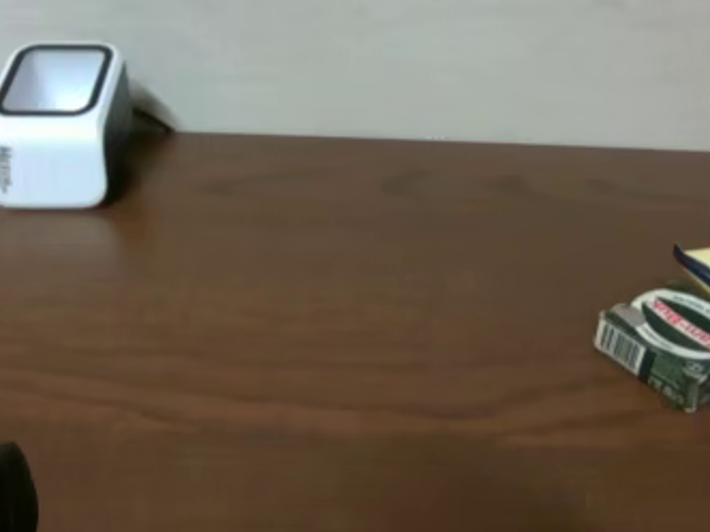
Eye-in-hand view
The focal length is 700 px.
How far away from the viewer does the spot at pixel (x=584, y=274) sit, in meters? 0.433 m from the camera.
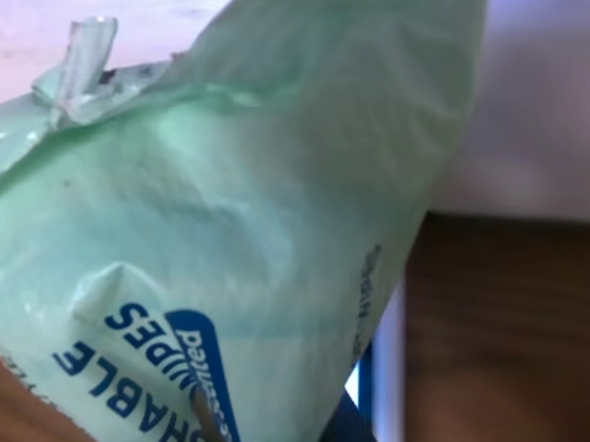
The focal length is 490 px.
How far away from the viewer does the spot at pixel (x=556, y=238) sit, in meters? 0.250 m from the camera.
